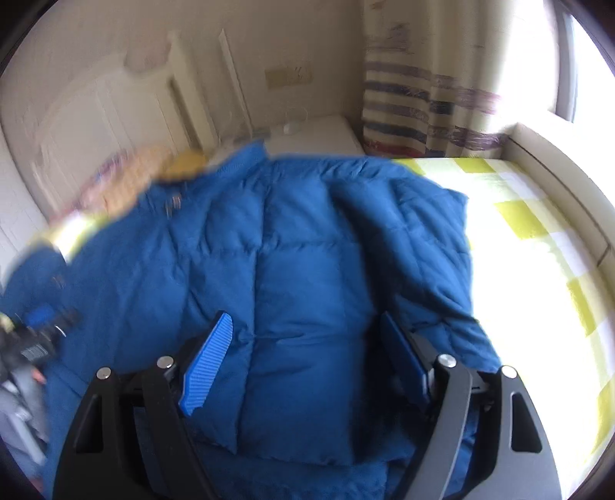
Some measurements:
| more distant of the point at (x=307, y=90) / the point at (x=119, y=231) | point at (x=307, y=90) |
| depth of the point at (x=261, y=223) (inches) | 6.5 |
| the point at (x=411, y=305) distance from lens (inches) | 4.2 |
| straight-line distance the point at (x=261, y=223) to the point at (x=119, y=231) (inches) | 9.3 |
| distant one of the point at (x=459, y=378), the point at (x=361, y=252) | point at (x=361, y=252) |
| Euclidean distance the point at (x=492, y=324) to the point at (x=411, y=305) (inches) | 3.1 |
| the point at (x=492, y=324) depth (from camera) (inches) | 4.7 |
